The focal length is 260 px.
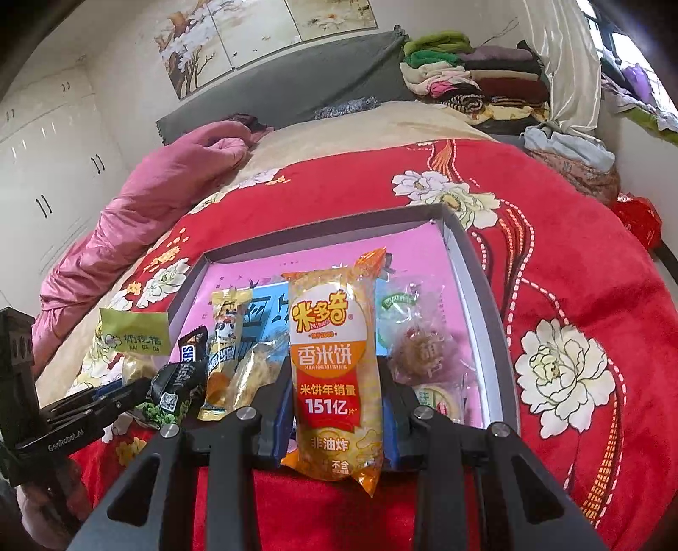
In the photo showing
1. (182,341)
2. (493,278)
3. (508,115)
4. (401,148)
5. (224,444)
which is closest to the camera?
(224,444)

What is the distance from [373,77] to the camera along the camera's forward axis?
134.1cm

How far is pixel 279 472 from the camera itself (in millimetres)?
132

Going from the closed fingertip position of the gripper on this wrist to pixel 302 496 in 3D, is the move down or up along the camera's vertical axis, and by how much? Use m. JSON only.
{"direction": "down", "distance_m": 0.082}

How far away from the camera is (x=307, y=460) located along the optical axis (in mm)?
91

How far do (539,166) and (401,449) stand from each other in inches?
18.72

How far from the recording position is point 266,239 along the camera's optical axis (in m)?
0.295

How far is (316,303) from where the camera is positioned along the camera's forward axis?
100 mm

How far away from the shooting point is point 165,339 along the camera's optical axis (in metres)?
0.181

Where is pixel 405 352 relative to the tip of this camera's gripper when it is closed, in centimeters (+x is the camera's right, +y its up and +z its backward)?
(3.7, 0.5, -1.0)

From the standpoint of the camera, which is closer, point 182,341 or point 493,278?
point 493,278

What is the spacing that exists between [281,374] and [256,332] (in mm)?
133

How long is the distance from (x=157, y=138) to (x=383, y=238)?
2.680 metres

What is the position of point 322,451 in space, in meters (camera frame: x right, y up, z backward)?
(-0.006, -0.061, -0.090)

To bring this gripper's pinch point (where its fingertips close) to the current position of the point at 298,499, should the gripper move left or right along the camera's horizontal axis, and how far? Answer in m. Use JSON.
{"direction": "left", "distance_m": 0.024}

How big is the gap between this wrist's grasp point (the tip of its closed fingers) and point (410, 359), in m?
0.040

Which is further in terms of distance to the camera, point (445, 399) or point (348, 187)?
point (348, 187)

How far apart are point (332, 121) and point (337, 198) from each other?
1067 mm

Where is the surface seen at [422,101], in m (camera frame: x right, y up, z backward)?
(0.572, 1.290, -1.296)

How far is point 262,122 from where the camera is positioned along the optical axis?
1.597 m

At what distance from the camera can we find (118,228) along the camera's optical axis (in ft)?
1.725

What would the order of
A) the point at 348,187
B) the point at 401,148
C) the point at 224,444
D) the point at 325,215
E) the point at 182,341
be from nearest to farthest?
the point at 224,444
the point at 182,341
the point at 325,215
the point at 348,187
the point at 401,148

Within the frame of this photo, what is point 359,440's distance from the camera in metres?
0.087

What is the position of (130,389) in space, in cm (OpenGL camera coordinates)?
(-15.9, -7.2, -14.5)

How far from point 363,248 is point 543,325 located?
18.6cm

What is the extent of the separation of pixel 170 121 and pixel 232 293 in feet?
8.075

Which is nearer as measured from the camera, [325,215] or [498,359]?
[498,359]
